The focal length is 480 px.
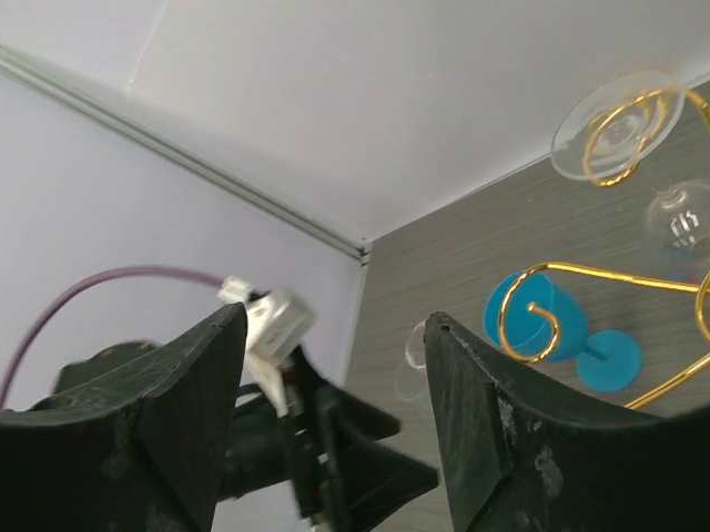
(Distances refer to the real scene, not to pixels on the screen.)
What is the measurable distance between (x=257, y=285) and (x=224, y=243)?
0.11 m

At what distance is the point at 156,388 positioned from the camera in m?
0.08

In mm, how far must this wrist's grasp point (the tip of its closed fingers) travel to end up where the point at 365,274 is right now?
948

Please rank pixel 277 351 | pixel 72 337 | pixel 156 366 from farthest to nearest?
pixel 72 337, pixel 277 351, pixel 156 366

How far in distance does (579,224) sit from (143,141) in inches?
30.74

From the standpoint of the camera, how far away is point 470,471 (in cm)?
9.9

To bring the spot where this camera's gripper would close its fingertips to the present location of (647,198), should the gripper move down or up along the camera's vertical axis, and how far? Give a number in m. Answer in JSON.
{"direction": "up", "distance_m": 0.101}

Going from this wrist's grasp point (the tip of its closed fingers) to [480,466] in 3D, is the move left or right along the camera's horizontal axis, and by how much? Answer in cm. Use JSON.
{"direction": "right", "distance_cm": 3.1}

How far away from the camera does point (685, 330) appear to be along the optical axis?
0.50 metres

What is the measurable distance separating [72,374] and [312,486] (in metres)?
0.16

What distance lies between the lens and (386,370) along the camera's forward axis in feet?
2.86

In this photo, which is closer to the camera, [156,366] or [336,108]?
[156,366]

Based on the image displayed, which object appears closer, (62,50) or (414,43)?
(414,43)

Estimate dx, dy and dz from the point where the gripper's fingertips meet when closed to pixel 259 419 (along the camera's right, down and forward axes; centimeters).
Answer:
(-5.5, 8.2, 15.8)

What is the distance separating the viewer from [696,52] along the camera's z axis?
60.4cm

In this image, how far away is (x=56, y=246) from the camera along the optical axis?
78.3 centimetres

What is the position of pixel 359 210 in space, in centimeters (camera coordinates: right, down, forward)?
(1.0, -12.0, 103.3)

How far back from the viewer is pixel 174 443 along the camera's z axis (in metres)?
0.09

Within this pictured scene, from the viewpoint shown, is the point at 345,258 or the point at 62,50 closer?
the point at 62,50

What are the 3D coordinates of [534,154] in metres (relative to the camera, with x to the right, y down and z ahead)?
(0.293, -0.183, 0.793)

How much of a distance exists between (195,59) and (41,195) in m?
0.35

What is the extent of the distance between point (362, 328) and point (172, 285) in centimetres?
38.5

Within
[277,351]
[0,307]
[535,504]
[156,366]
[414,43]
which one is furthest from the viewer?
[0,307]

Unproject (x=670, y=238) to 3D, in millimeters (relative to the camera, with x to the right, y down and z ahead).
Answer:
(359, -31, 552)

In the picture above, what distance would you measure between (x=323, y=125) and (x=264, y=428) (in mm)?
632

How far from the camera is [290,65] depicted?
0.73 meters

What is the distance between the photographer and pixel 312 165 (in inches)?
36.73
